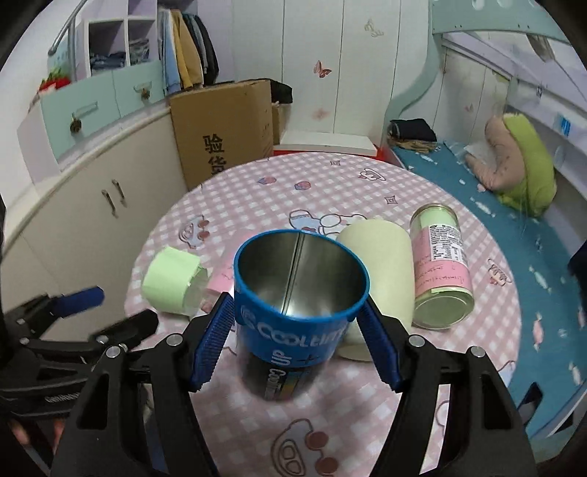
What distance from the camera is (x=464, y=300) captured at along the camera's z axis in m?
0.15

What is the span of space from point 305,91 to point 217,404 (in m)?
1.70

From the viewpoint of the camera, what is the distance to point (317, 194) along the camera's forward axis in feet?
1.19

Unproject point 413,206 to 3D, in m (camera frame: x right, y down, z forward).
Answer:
(0.203, -0.054, 0.343)

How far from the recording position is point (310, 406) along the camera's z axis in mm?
145

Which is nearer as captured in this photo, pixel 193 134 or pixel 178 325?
pixel 178 325

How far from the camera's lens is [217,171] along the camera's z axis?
107.9 centimetres

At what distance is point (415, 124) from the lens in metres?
1.23

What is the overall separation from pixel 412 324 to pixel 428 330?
0.02m

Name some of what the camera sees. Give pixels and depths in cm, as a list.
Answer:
- cream cup [382,272]: 15.7 cm
- labelled tin [440,264]: 16.8 cm

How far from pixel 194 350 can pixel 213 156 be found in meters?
1.11

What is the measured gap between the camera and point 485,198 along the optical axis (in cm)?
91.7

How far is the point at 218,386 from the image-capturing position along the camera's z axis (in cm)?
15.5

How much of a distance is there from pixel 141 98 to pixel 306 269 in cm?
116.2

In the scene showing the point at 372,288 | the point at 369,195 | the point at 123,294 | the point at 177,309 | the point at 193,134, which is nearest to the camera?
the point at 372,288

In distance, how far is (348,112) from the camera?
144.1 cm

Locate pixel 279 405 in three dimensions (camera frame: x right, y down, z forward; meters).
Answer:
(-0.012, 0.134, 0.146)

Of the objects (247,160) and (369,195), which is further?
(247,160)
